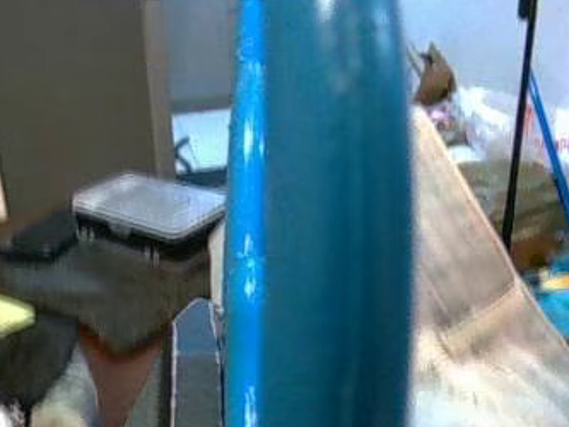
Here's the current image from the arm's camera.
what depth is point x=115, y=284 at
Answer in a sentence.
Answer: The picture puts point x=115, y=284 at a depth of 641 mm.
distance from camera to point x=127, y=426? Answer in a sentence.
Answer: Relative to the camera, point x=127, y=426 sits at a depth of 76 mm.
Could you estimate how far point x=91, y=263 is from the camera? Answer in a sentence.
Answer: Point x=91, y=263 is at a depth of 683 mm.
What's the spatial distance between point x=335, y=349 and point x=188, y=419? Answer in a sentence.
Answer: The straight-line distance between point x=335, y=349 and point x=188, y=419 is 38 mm.
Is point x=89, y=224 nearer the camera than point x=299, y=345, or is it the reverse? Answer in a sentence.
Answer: Weighing point x=89, y=224 against point x=299, y=345 for camera distance, the nearer is point x=299, y=345.
